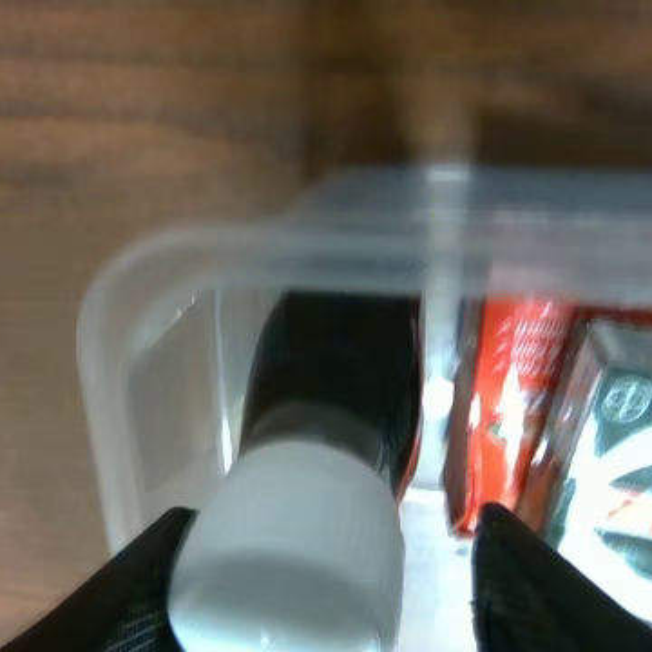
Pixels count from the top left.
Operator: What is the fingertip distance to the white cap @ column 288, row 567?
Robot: 2.8 centimeters
